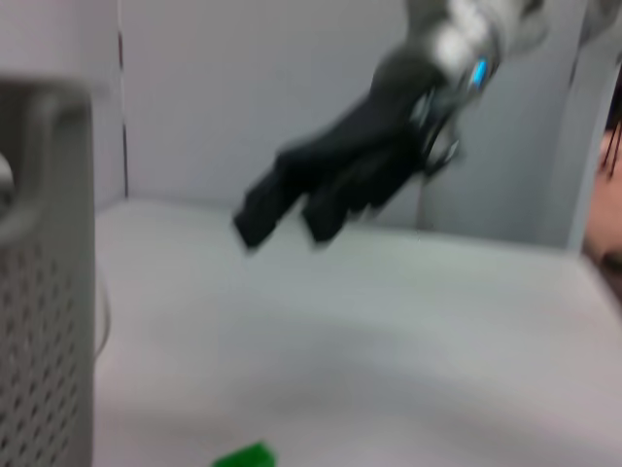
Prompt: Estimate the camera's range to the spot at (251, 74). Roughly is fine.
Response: 74cm.

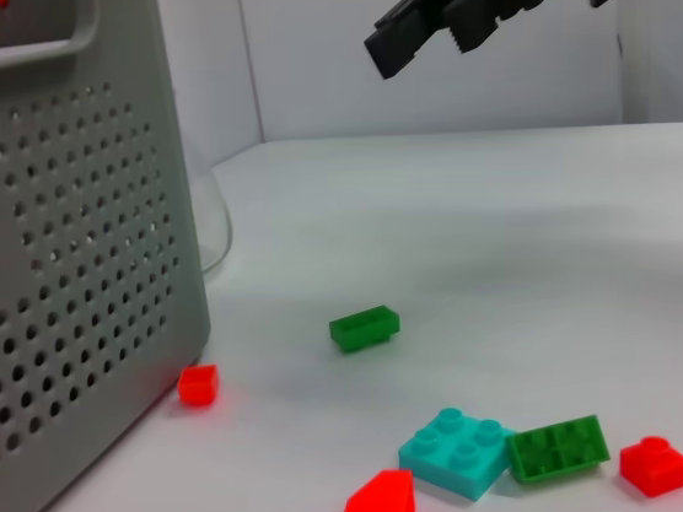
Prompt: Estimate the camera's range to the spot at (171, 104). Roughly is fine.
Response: 33cm.

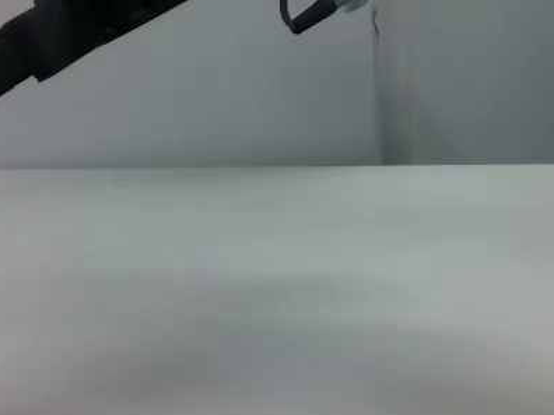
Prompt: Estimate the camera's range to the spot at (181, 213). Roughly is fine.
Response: 61cm.

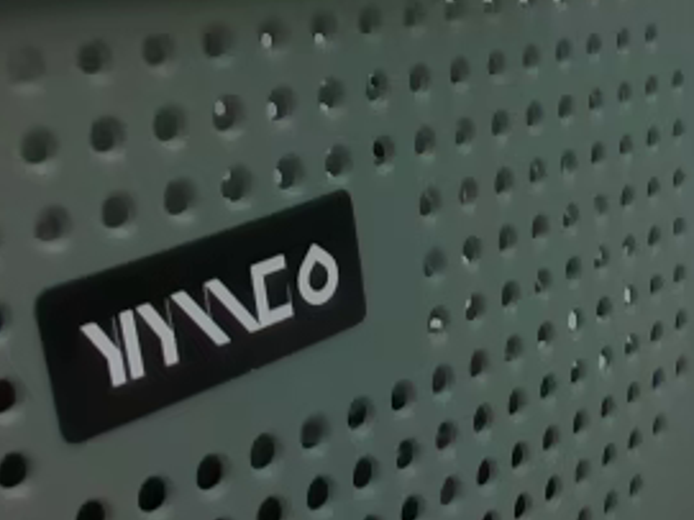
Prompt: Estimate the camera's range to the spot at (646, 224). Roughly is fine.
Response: 31cm.

